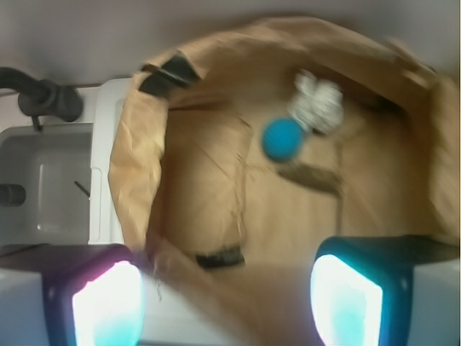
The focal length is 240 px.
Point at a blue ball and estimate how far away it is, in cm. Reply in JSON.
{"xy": [282, 138], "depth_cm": 22.1}
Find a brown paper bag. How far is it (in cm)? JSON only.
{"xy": [136, 165], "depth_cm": 14.9}
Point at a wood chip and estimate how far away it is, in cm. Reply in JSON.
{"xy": [311, 177], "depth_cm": 24.0}
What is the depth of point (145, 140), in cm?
15.1
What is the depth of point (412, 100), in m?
0.179
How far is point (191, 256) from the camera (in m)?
0.246
